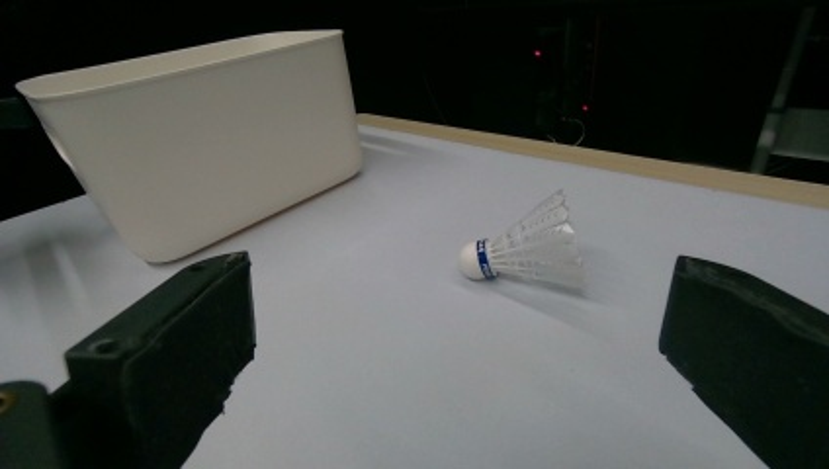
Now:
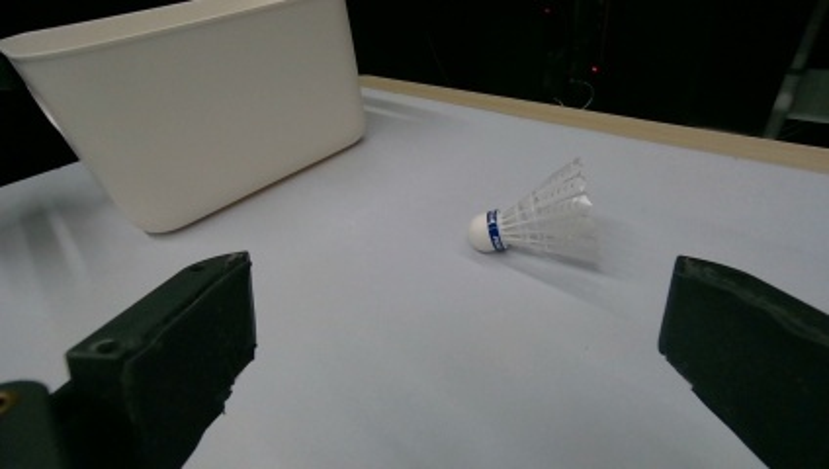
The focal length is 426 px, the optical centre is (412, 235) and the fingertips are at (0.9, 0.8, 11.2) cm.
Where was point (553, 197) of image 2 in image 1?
[538, 226]
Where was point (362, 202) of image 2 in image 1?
[358, 233]
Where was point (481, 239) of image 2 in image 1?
[472, 267]
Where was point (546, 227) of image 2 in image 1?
[532, 255]
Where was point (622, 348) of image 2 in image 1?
[610, 370]
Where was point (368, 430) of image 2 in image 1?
[361, 451]
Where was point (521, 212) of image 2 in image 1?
[508, 240]
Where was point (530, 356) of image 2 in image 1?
[520, 379]
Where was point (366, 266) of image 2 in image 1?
[361, 294]
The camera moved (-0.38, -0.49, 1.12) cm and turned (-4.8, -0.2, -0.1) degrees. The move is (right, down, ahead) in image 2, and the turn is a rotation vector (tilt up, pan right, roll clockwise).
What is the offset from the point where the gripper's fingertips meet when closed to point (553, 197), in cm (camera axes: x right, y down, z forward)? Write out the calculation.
In image 1: (538, 226)
Lens distortion: small
Without the rotation = (538, 226) rotated by (4.8, 0.2, 0.1) degrees = (540, 190)
Shift in x = 540 - 553 = -13 px
Pixels from centre = 540 - 412 = 128 px
Depth = (focal length * move right - pixels from centre * move ahead) / shift = (426 * (-0.38) - 128 * 1.12) / (-13) = (-161.88 - 143.36) / (-13) = -305.24 / (-13) = 23.5 cm
Right of the camera = (x - centre x) * depth / focal length = (553 - 412) * 23.5 / 426 = 7.8 cm
Down from the camera = (y - centre y) * depth / focal length = (197 - 235) * 23.5 / 426 = -2.1 cm
From the fingertips = (right, down, depth) - fingertips = (7.8, -2.1, 23.5) - (0.9, 0.8, 11.2) = (6.9, -2.9, 12.3) cm
Between the fingers? no
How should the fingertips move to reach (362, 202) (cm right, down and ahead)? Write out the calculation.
In image 1: (358, 233)
Lens distortion: small
Without the rotation = (358, 233) rotated by (4.8, 0.2, 0.1) degrees = (359, 197)
Shift in y = 197 - 202 = -5 px, too small to triangulate
Depth by eye: about 35.4 cm
Right of the camera = (x - centre x) * depth / focal length = (362 - 412) * 35.4 / 426 = -4.2 cm
Down from the camera = (y - centre y) * depth / focal length = (202 - 235) * 35.4 / 426 = -2.7 cm
From the fingertips = (right, down, depth) - fingertips = (-4.2, -2.7, 35.4) - (0.9, 0.8, 11.2) = (-5.1, -3.5, 24.2) cm
Between the fingers? no
